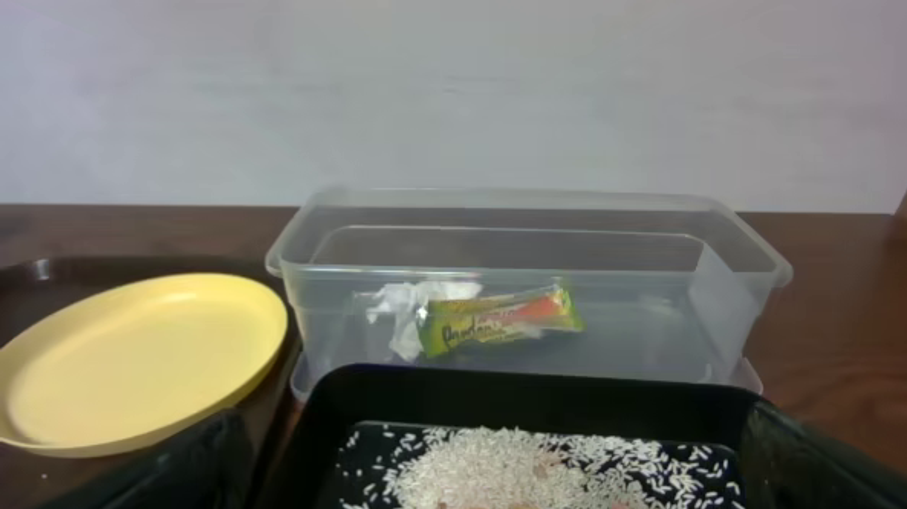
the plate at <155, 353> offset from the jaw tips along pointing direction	232 millimetres
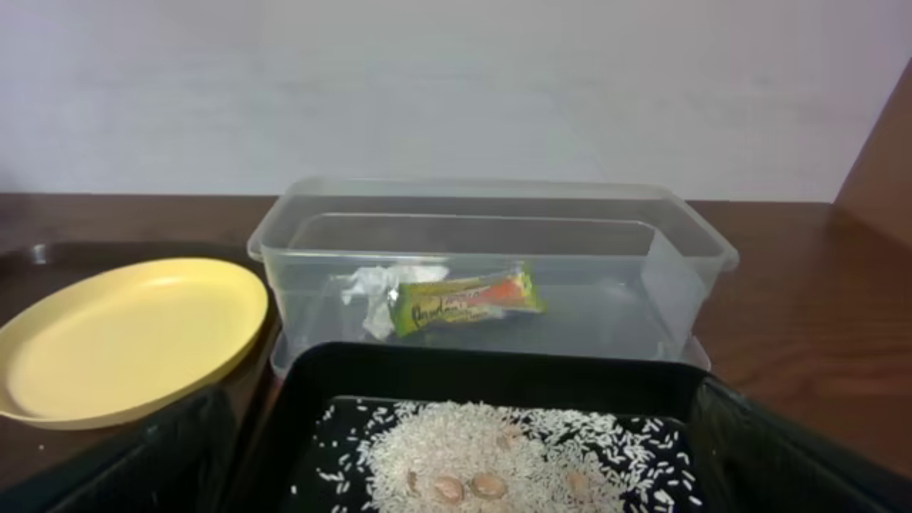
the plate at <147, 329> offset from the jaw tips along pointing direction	236 millimetres
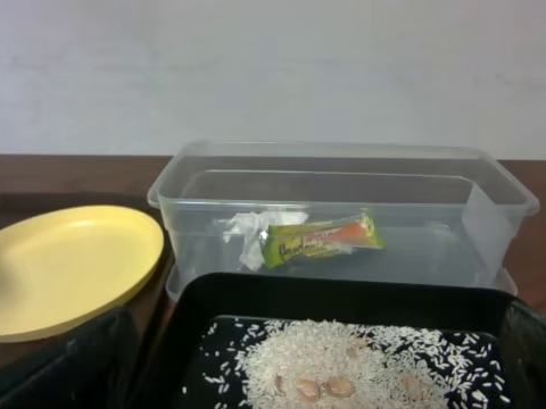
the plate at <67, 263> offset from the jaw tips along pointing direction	236 millimetres
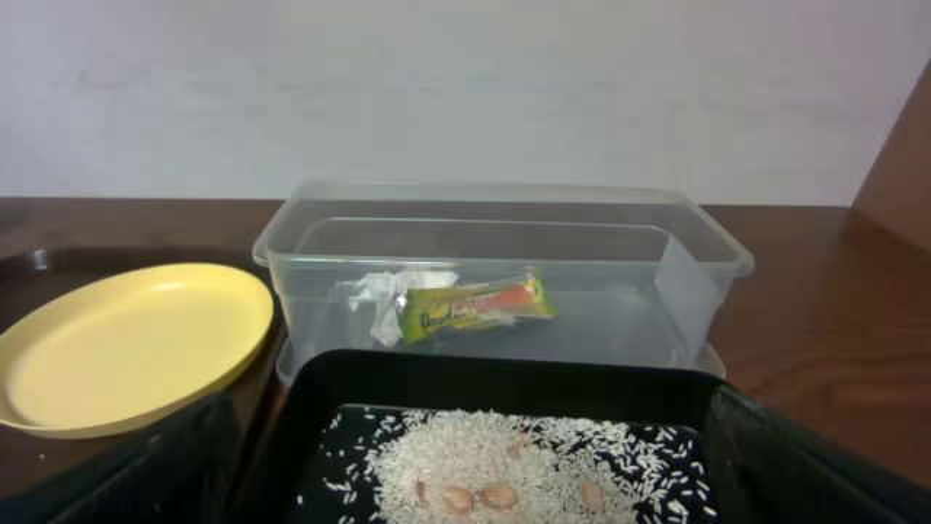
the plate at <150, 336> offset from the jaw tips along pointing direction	236 millimetres
